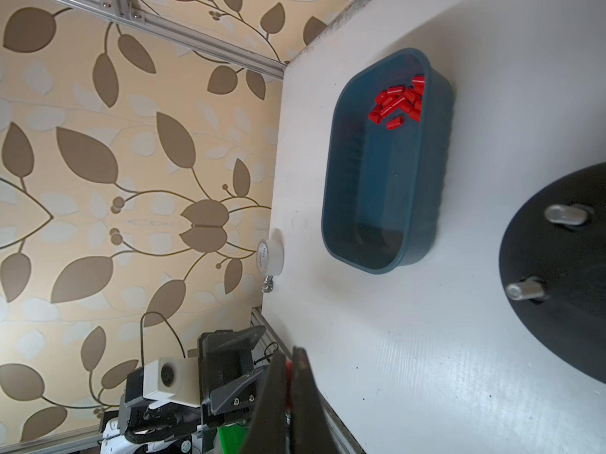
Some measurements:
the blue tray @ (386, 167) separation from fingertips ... 34.6 centimeters
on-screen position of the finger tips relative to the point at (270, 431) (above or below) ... above
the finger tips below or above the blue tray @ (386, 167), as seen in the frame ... below
